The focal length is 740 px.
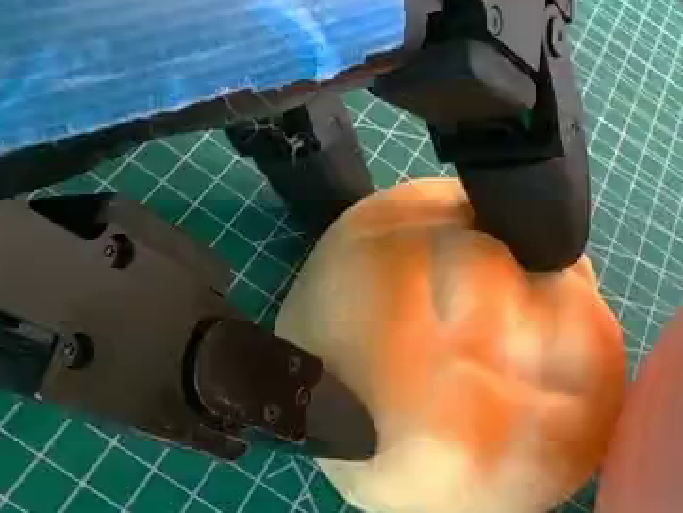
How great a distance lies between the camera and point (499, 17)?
0.110 metres

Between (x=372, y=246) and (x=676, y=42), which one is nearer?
(x=372, y=246)

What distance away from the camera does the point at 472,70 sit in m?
0.106

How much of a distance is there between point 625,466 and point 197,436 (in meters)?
0.075

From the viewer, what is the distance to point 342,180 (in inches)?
6.75

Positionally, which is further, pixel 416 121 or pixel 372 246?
pixel 416 121

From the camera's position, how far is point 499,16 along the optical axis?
4.35 inches

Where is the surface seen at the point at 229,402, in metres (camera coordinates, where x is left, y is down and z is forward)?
(0.016, 0.021, 0.106)

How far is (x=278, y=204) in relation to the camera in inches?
7.60

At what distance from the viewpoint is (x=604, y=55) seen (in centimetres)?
28.0

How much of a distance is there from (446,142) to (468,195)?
0.013m

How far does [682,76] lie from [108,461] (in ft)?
0.853

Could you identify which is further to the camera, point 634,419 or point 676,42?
point 676,42

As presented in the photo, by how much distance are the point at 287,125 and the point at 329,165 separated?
0.014 meters

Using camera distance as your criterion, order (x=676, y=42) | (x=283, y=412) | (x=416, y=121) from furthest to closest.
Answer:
(x=676, y=42) > (x=416, y=121) > (x=283, y=412)

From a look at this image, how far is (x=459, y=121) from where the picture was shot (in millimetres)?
126

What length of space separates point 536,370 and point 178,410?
7.4 centimetres

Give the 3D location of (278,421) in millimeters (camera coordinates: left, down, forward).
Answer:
(10, 25, 114)

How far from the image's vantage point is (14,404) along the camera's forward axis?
147 millimetres

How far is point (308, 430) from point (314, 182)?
2.67 inches

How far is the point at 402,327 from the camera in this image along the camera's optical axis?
13.8 cm

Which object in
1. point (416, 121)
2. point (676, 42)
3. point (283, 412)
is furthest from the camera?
point (676, 42)

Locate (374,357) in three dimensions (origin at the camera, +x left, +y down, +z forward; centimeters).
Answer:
(-0.6, 1.9, 13.8)
